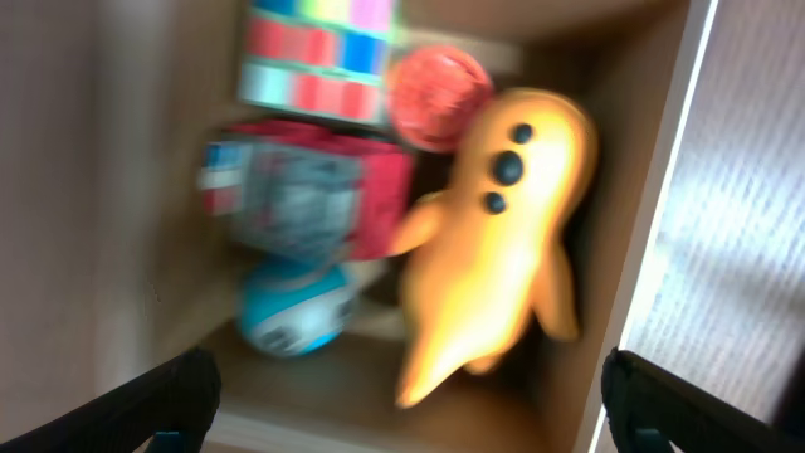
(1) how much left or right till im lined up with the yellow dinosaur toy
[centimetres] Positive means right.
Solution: 3.6
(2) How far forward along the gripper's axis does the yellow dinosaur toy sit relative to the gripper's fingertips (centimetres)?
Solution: 7.9
